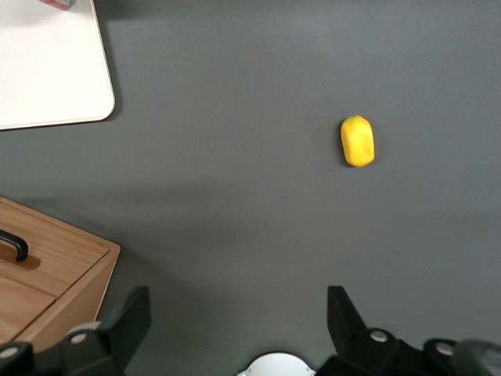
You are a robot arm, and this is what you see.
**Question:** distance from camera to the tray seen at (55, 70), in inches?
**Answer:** 19.0 inches

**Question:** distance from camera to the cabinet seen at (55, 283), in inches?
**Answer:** 17.0 inches

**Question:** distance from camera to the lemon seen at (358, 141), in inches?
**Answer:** 18.4 inches

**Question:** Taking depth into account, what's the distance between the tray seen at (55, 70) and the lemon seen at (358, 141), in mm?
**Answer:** 497 millimetres

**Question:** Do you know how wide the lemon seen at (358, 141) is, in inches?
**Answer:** 1.9 inches

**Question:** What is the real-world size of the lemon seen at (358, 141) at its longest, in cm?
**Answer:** 8.2 centimetres

